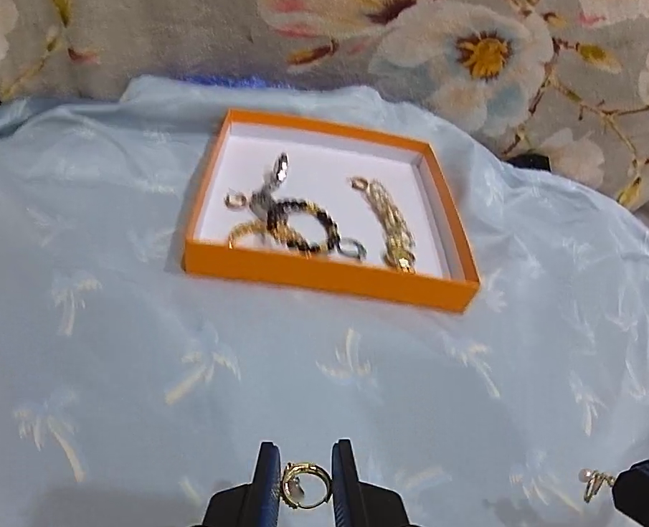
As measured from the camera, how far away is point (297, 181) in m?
0.395

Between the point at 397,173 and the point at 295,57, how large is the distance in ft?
0.576

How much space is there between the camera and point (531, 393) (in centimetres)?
26.6

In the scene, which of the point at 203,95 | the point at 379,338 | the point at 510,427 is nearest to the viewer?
the point at 510,427

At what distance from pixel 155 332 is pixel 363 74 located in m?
0.388

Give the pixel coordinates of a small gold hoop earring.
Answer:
[305,484]

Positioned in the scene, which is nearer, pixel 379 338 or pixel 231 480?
pixel 231 480

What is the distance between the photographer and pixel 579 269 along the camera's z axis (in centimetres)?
41.9

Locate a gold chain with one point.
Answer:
(387, 211)

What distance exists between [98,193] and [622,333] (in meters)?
0.502

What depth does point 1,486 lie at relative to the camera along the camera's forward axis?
0.138 meters

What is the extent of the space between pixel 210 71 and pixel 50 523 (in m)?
0.467

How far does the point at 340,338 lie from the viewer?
26.9 centimetres

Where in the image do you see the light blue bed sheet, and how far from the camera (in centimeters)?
[18,340], 20.6 centimeters

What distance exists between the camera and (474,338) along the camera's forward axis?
29.8 centimetres

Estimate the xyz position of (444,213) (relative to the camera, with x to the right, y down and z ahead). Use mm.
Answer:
(106, -47, 383)

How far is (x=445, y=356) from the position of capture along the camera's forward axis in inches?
10.87

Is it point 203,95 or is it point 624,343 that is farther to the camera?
point 203,95

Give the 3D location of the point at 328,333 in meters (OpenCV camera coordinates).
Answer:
(0.003, 0.043, 0.270)

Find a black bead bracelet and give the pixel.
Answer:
(297, 219)

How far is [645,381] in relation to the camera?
314 millimetres
